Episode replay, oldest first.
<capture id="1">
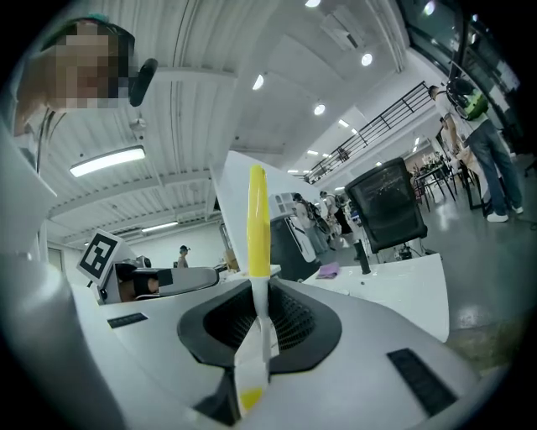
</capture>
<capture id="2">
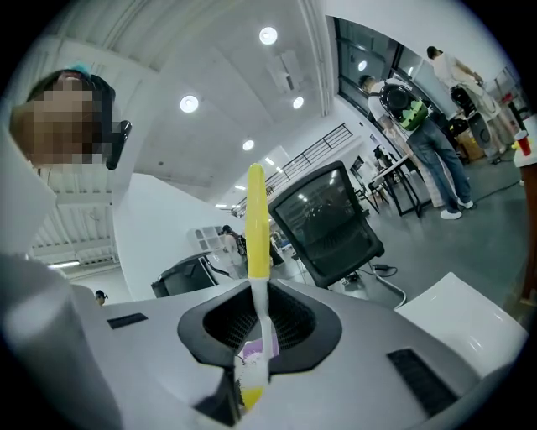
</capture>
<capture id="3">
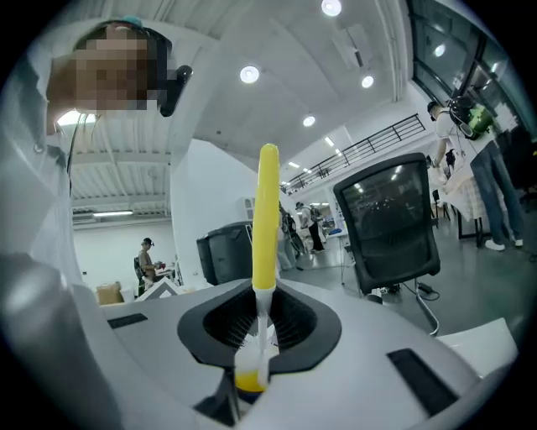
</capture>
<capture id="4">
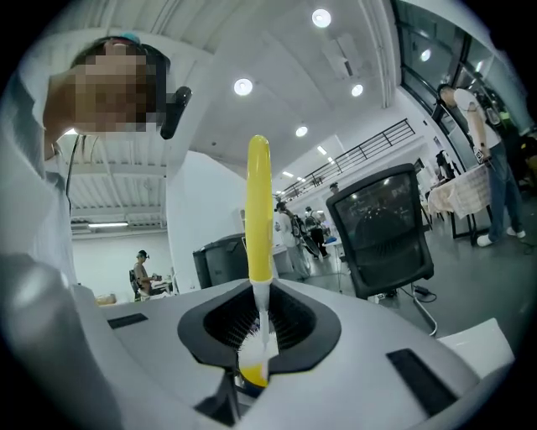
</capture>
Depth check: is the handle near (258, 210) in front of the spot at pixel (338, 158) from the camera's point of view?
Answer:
yes
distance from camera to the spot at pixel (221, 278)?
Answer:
The camera is 1.19 m from the spot at pixel (221, 278).
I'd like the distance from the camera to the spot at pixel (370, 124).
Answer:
Looks like 3.65 m.
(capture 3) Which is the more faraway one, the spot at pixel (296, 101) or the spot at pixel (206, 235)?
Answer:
The spot at pixel (296, 101) is more distant.
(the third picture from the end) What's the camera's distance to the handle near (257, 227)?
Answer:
Close to 0.09 m.
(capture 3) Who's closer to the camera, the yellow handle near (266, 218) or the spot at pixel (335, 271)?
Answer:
The yellow handle near (266, 218), I think.
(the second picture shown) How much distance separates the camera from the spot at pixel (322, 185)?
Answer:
It's roughly 0.61 m from the lens.
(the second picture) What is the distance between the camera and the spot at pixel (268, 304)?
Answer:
Estimated at 0.09 m.
